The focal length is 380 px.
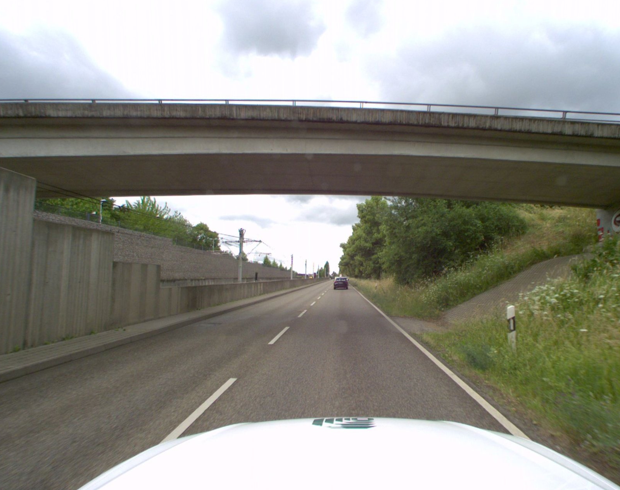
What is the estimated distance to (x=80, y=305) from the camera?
359 inches

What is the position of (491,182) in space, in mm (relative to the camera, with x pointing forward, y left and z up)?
(12904, -6396, 2133)

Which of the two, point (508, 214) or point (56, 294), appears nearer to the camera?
point (56, 294)

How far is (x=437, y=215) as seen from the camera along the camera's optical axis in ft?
64.1

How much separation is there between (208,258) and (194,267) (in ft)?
15.2

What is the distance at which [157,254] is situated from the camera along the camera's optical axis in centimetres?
3335

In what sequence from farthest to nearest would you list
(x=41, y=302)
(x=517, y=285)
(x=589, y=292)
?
(x=517, y=285) → (x=41, y=302) → (x=589, y=292)

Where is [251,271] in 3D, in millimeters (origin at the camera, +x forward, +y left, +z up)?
(66355, 9868, -4705)

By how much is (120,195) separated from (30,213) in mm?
8402

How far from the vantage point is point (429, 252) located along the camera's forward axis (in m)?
20.8

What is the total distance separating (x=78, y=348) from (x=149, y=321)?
4401 millimetres

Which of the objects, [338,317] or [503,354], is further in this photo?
[338,317]

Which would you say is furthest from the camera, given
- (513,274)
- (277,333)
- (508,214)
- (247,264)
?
(247,264)

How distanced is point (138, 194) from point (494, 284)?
14.6 metres

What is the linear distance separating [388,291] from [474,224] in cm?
671

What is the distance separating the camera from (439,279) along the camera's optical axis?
18.5 meters

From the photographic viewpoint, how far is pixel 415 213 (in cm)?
2183

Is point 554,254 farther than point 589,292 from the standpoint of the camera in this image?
Yes

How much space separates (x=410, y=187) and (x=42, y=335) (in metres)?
11.8

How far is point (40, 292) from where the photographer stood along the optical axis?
796cm

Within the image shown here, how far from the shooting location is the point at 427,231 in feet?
63.1

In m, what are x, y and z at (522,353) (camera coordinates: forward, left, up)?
(5.72, -3.46, -1.73)

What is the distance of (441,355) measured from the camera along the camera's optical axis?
6.84 metres
